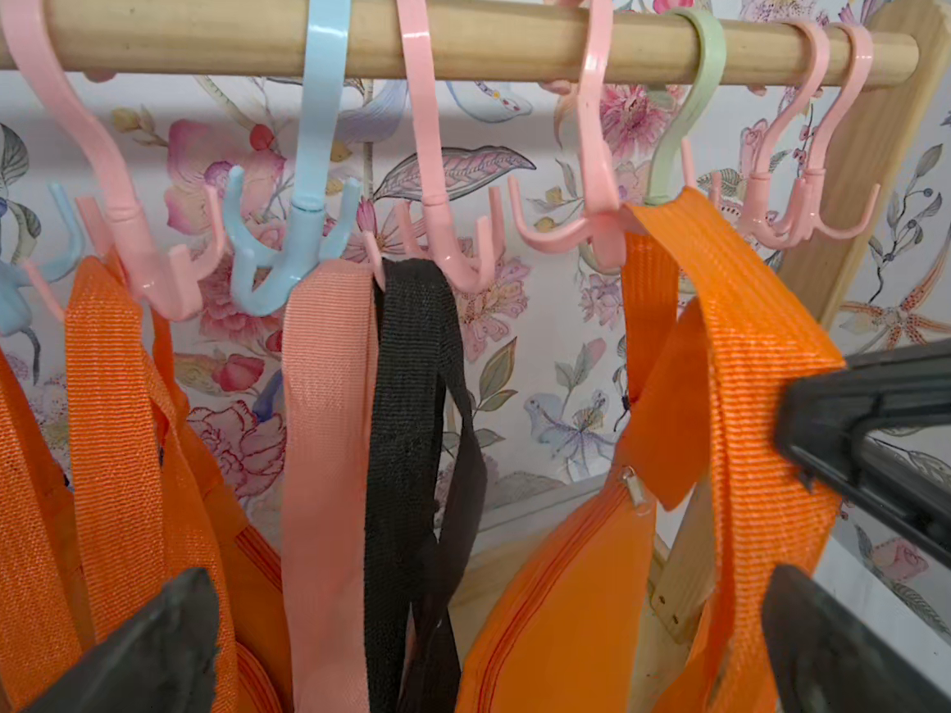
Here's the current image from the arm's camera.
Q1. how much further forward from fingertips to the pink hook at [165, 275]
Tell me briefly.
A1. 118 millimeters from the fingertips.

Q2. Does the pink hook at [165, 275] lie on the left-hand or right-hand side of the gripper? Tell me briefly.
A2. Left, that's it.

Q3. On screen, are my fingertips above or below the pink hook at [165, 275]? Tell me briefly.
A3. The fingertips appear below the pink hook at [165, 275] in the photo.

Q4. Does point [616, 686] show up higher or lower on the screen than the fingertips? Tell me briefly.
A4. In the picture, point [616, 686] appears lower than the fingertips.

